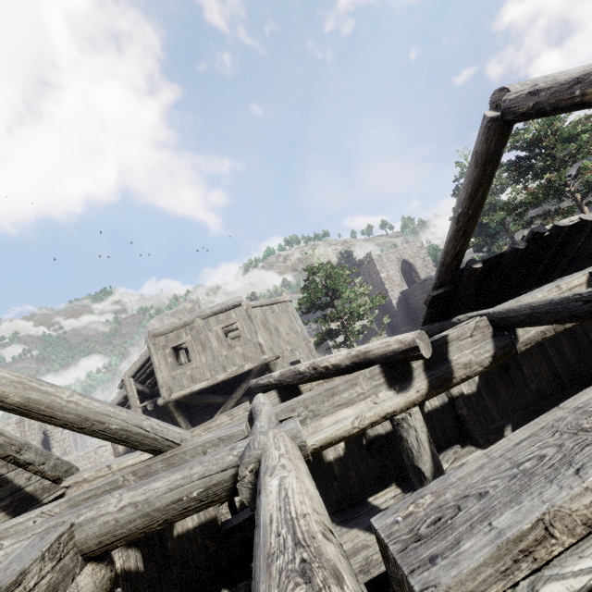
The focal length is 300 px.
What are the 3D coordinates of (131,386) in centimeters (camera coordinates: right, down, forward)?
(-812, 446, 1463)

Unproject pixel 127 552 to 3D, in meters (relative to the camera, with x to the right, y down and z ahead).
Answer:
(-2.27, 3.45, 3.97)

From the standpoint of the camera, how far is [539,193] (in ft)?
37.9

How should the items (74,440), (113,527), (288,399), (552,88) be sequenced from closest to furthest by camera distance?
(113,527) < (552,88) < (288,399) < (74,440)

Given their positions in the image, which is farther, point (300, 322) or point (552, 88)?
point (300, 322)

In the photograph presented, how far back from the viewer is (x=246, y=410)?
6781 mm

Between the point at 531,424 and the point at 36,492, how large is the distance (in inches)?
303

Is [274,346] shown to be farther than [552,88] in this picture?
Yes

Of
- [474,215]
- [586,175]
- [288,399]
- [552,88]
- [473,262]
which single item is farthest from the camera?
[586,175]

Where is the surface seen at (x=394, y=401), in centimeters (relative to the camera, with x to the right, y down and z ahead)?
(160, 172, 480)

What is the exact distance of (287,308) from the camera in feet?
53.3

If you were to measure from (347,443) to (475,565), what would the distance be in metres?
6.98

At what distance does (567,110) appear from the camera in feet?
11.9

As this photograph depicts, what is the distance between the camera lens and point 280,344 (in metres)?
15.7

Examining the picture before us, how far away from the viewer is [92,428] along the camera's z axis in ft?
13.0

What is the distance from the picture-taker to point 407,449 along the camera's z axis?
15.8 feet

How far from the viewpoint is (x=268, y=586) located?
37.6 inches

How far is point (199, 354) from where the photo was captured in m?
13.1

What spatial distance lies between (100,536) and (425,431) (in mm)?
4436

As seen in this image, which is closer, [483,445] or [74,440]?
[483,445]

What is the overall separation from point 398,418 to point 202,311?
10.7 m

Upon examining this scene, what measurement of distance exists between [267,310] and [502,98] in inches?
522

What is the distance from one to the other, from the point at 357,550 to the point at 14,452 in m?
6.32
